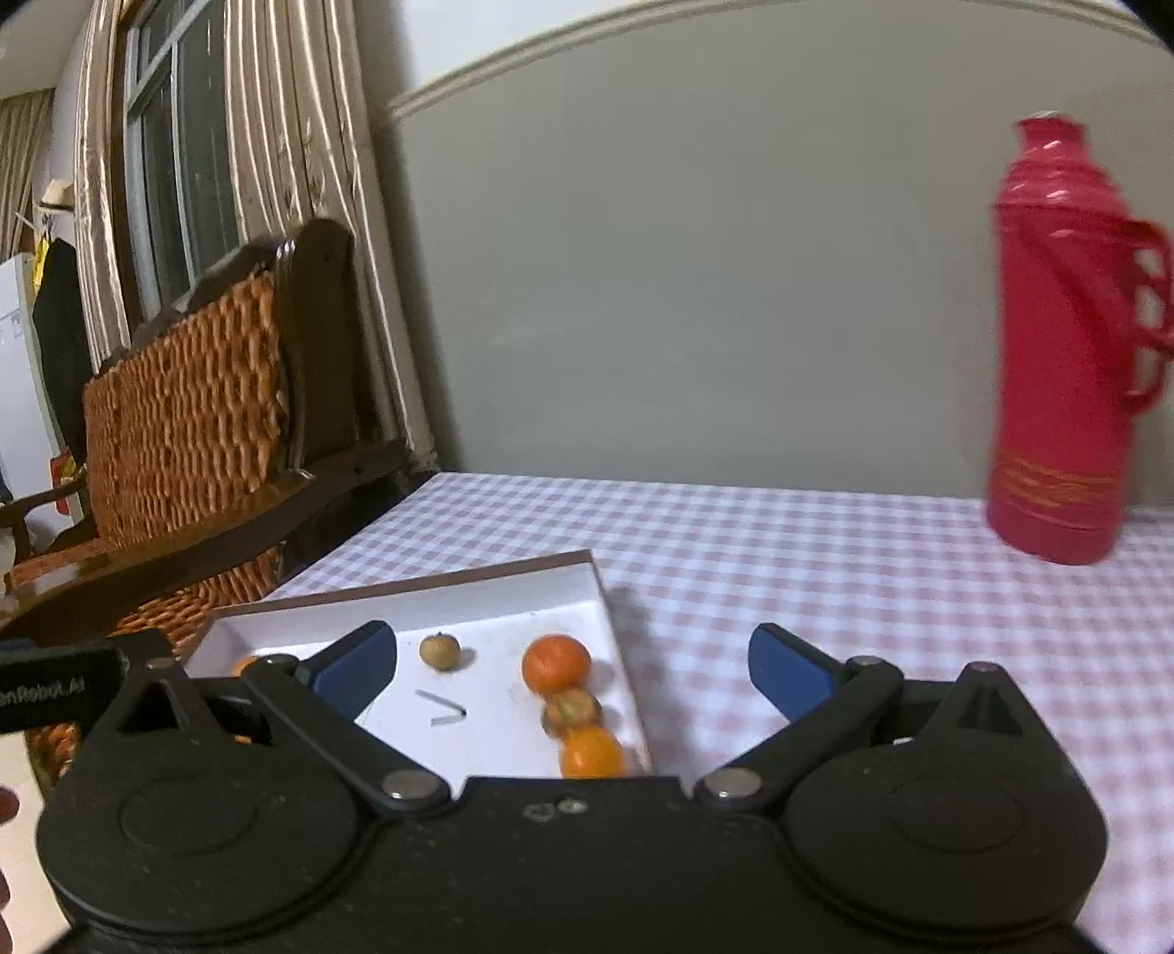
The true width of the orange at [556, 664] is 0.04 m.
Of the box and the orange at [556, 664], the camera is farther from the box.
Along the camera's viewing axis, the small brownish-yellow fruit at [569, 710] is 0.29 m out.
